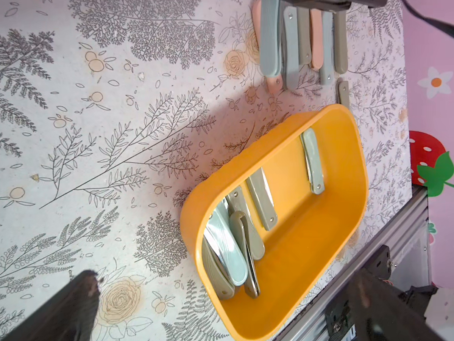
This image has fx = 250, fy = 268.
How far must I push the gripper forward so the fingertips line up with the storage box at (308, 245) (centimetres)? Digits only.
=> 17.0
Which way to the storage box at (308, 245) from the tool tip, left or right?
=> right
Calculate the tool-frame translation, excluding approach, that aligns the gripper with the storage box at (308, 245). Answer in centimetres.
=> right: 10.1, then down: 17.8
